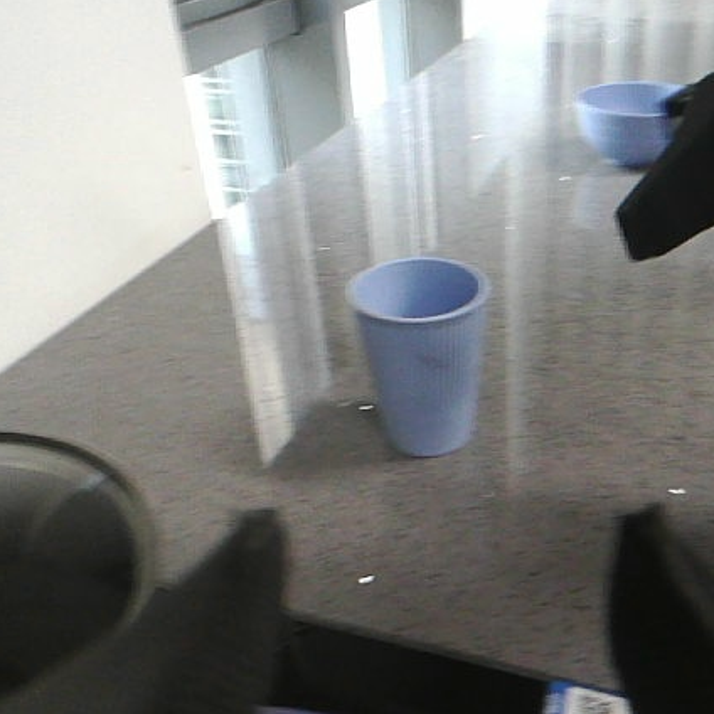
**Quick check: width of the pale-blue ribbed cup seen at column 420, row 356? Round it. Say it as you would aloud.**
Seven centimetres.

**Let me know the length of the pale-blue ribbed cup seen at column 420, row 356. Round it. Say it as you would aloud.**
Thirteen centimetres.

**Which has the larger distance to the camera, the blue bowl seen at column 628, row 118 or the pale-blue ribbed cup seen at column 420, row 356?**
The blue bowl.

